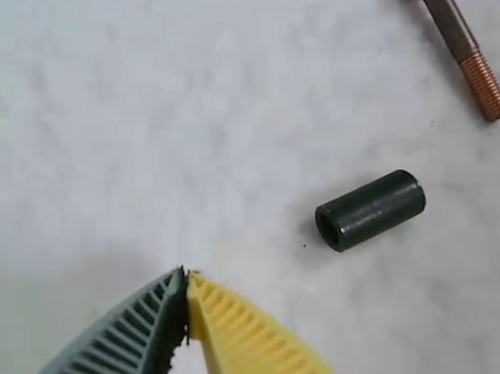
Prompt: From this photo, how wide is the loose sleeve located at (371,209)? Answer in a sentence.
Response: To grasp the loose sleeve located at (371,209), the gripper must open about 1.8 cm.

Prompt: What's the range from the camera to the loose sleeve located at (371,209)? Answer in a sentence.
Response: The distance from the camera to the loose sleeve located at (371,209) is 15.2 cm.

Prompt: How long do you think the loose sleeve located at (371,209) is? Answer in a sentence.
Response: The real-world length of the loose sleeve located at (371,209) comes to approximately 3.9 cm.

